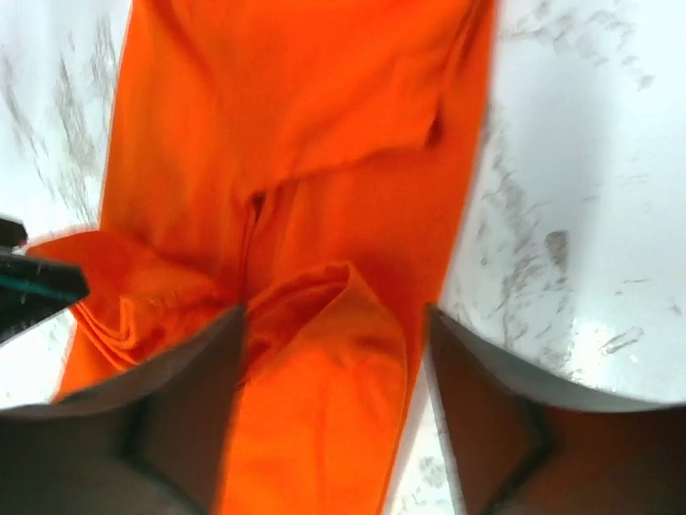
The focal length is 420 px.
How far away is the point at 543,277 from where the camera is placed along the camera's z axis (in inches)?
6.19

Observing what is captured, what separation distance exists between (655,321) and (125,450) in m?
0.163

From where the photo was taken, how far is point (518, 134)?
0.522 feet

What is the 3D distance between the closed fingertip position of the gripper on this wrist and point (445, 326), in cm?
4.2

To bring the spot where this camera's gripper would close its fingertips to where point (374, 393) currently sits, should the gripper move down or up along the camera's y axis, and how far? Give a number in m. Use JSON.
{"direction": "down", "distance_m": 0.034}

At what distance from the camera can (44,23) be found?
0.277 meters

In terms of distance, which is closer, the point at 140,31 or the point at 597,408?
the point at 597,408

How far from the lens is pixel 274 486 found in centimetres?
19.6

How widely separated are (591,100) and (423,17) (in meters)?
0.067

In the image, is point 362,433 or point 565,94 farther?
point 362,433

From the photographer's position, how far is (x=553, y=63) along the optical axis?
153mm

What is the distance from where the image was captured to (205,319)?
0.587ft

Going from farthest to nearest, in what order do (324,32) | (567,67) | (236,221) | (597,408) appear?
(236,221) > (324,32) > (567,67) > (597,408)

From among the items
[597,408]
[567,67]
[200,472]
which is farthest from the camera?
[567,67]

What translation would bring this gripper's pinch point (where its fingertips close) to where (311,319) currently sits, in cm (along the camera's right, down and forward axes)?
(-0.9, 0.2, 1.1)

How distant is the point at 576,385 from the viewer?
8.0cm

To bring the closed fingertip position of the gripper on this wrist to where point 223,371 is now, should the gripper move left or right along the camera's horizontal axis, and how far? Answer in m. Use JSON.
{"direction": "left", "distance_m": 0.031}

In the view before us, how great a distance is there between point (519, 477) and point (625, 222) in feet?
0.371

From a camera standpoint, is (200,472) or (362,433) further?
(362,433)

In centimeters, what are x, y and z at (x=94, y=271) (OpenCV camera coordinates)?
(-11.6, 0.6, 19.6)

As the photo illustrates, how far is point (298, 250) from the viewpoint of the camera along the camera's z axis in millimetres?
185

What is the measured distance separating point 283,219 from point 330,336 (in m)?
0.059

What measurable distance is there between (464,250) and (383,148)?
52 millimetres

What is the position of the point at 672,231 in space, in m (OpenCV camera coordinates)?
(0.112, -0.009, 0.140)

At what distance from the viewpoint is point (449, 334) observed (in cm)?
11.6

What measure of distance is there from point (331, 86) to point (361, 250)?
0.225ft

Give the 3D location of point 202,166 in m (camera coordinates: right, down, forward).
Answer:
(-0.067, -0.044, 0.202)
